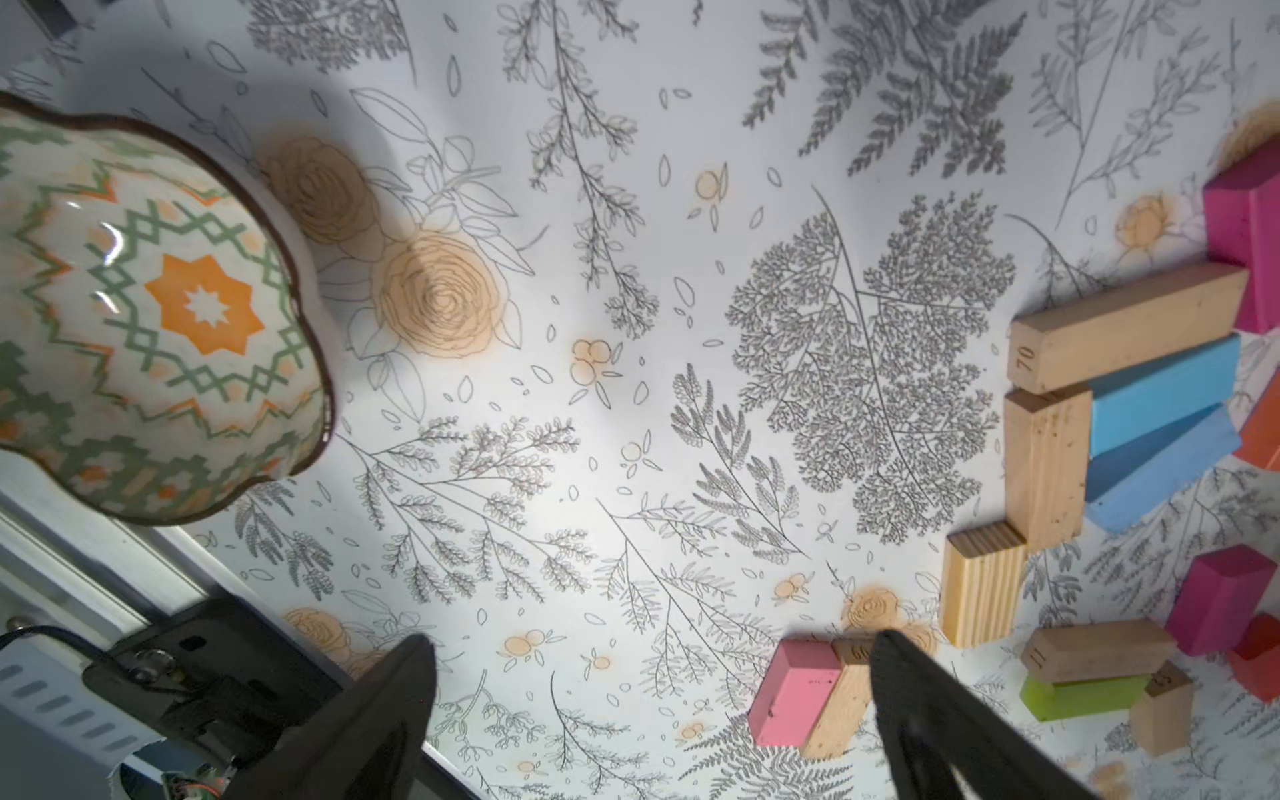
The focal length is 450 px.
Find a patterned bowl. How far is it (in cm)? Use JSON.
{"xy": [160, 311], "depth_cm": 13.1}
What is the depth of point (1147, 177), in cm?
15.6
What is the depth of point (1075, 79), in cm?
14.1
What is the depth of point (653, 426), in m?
0.175
